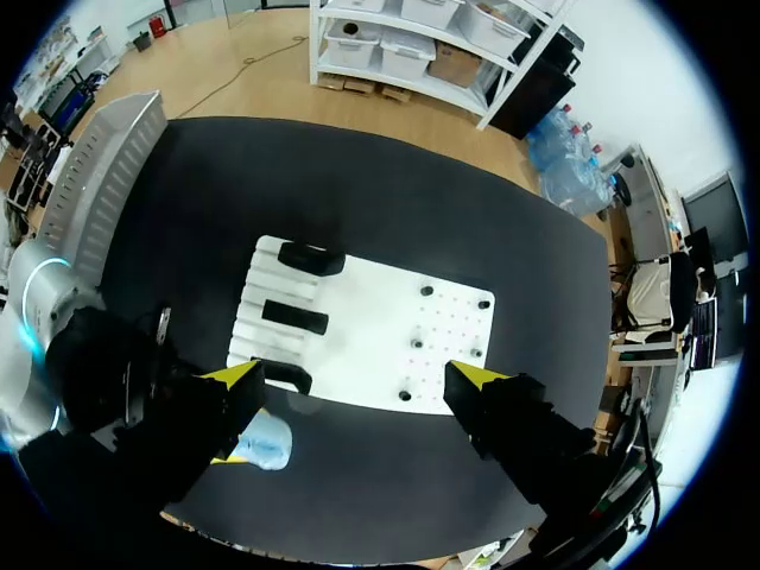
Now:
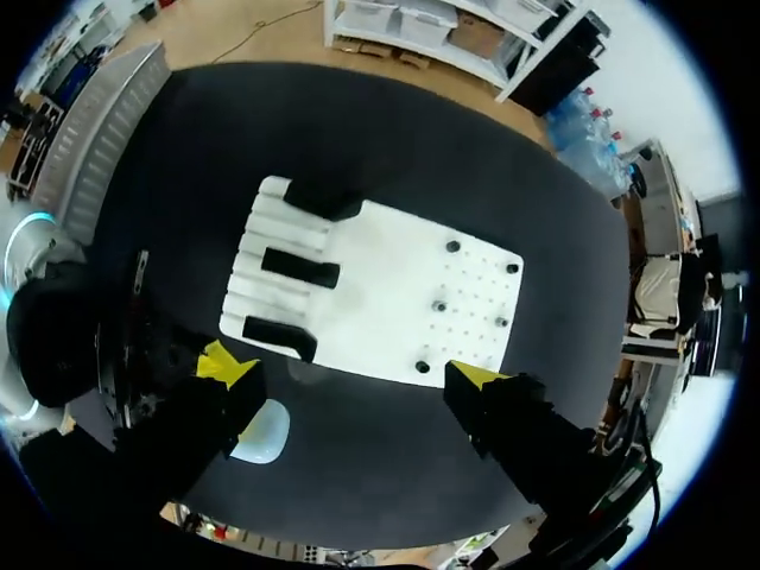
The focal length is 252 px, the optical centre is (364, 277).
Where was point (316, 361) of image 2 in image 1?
[312, 394]
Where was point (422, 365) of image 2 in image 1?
[404, 394]
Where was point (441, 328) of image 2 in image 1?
[419, 362]
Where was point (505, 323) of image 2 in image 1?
[479, 354]
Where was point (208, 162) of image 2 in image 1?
[208, 218]
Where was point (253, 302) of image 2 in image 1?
[255, 344]
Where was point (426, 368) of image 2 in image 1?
[408, 397]
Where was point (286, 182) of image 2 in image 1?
[280, 242]
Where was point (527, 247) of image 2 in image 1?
[499, 283]
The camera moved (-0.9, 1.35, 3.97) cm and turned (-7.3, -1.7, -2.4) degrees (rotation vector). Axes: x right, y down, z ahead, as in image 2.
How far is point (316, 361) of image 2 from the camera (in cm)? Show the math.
Match in image 1: (312, 394)
Lens distortion: too large to triangulate
Estimated depth ≈ 21.9 cm
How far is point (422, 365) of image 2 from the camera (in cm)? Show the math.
Match in image 1: (404, 394)
Lens distortion: too large to triangulate
Estimated depth ≈ 22.1 cm
